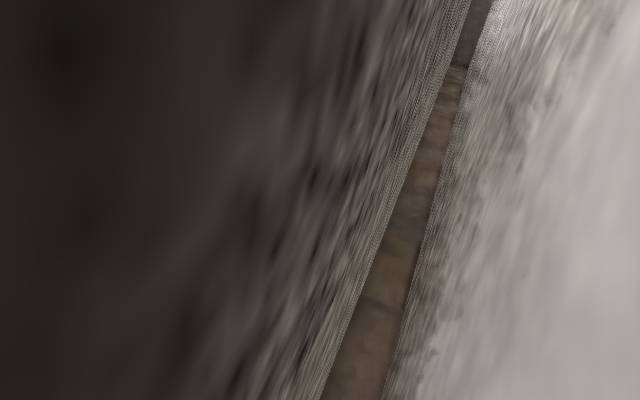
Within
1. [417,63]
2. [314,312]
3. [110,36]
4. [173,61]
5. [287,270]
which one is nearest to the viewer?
[110,36]

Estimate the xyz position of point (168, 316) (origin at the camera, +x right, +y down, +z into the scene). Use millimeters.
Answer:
(-49, 37, 147)

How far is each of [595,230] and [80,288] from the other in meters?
0.34

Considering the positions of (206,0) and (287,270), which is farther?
(287,270)

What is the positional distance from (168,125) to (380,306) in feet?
6.14

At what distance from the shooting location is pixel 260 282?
247mm

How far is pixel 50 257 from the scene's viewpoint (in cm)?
8.7

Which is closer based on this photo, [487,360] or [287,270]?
[287,270]

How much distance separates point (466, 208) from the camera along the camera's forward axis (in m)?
1.08

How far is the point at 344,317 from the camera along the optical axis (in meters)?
1.29

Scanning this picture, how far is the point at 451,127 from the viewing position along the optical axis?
3496 mm

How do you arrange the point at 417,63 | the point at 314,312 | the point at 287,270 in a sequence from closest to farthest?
the point at 287,270 → the point at 314,312 → the point at 417,63

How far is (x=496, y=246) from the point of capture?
0.63 m

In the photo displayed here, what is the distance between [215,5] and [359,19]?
16.6cm

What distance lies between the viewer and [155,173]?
11.2 cm

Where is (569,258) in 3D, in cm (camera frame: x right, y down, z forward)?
(19.6, 4.6, 36.2)

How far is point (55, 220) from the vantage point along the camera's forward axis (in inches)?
3.34

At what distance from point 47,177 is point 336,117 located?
224mm

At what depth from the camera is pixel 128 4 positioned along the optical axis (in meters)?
0.08

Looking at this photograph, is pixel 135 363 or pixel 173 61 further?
pixel 135 363

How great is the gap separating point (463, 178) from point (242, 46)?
1330 millimetres

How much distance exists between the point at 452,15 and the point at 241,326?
1.43 meters

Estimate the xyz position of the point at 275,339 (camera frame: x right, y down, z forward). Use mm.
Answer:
(-34, 106, 349)
